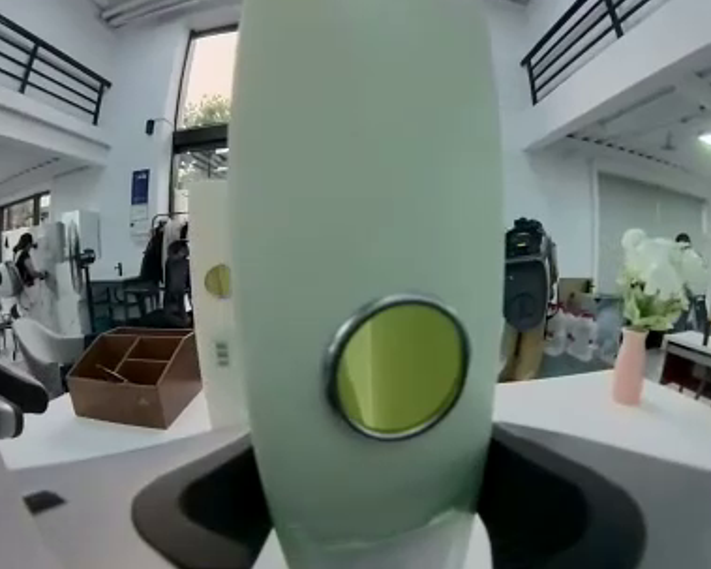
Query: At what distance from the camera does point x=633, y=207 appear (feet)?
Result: 9.5 feet
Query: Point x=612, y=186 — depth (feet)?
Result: 9.5 feet
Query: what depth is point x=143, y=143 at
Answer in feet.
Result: 9.9 feet
